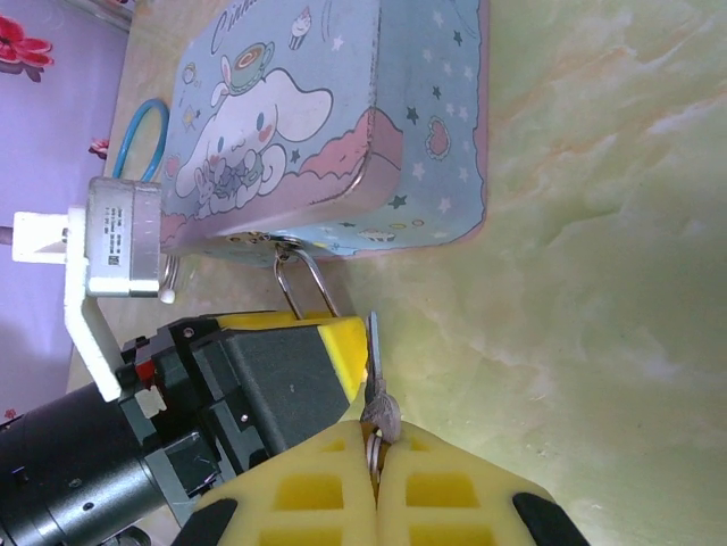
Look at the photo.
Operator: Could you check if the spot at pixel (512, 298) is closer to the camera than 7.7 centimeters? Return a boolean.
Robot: false
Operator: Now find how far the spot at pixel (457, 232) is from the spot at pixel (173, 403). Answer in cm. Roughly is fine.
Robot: 13 centimeters
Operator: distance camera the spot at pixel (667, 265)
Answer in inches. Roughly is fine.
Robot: 5 inches
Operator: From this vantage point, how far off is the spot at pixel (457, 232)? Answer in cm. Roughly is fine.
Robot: 18 centimeters
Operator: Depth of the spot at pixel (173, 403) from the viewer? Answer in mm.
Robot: 154 millimeters
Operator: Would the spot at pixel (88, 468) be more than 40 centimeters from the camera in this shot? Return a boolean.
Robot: false
